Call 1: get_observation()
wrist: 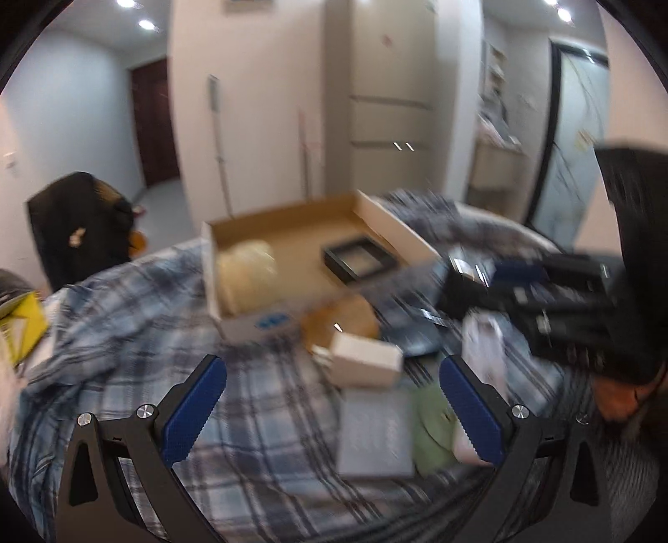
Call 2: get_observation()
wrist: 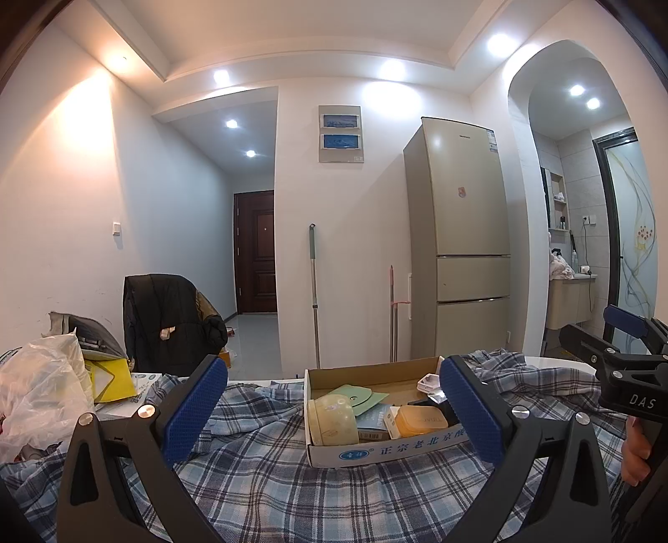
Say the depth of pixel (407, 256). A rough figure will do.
174 centimeters

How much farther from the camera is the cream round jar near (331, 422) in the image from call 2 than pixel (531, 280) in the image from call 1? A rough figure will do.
9 centimeters

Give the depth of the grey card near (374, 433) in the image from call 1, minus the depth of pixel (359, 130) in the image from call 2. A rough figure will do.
-151 centimeters

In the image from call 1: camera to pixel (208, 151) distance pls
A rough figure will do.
128 centimeters

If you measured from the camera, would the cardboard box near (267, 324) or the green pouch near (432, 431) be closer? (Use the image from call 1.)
the green pouch

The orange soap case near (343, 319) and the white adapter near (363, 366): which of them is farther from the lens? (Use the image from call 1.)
the orange soap case

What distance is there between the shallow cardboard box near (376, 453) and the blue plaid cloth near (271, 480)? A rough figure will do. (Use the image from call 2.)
11 centimeters

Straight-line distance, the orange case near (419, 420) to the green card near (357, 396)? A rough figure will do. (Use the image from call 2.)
11 centimeters

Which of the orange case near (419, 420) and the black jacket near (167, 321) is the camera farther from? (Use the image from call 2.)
the black jacket

